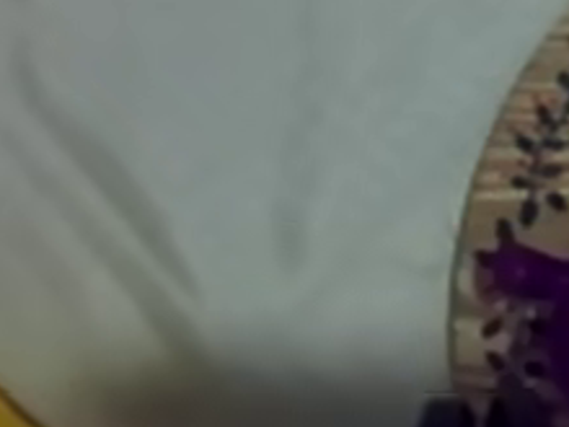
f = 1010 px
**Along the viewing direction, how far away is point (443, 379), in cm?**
The estimated depth of point (443, 379) from the camera is 34.0 cm.

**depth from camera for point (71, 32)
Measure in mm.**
Point (71, 32) has a depth from the camera of 410 mm.

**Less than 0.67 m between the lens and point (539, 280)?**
yes

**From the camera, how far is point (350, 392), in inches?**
Relative to the camera, point (350, 392) sits at a depth of 13.8 in.

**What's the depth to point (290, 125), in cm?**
The camera sees point (290, 125) at a depth of 37.1 cm.

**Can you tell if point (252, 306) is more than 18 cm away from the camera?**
yes

